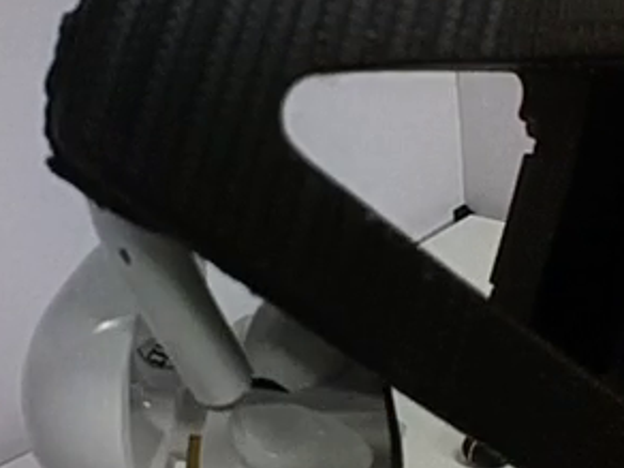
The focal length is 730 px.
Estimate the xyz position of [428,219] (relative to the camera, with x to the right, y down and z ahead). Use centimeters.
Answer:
(17.4, -2.2, 107.4)

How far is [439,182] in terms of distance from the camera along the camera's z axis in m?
1.077

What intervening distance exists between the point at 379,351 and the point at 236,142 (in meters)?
0.018

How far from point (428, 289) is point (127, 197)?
22mm

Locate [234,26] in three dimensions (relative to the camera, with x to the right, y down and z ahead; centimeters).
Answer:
(-0.5, -1.4, 4.8)

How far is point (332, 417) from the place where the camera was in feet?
0.248

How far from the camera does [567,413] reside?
0.175ft

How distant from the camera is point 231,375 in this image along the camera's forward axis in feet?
0.243

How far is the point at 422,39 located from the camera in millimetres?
50

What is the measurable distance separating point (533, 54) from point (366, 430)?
43 mm

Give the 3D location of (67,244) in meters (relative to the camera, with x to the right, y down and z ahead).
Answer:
(-0.238, 0.012, 0.679)

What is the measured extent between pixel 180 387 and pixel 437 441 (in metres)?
0.579

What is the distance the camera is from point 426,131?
1032mm

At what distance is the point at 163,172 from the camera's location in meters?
0.048

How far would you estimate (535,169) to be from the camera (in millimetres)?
95

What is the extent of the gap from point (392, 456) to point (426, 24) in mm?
46

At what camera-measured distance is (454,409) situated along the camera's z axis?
53 millimetres
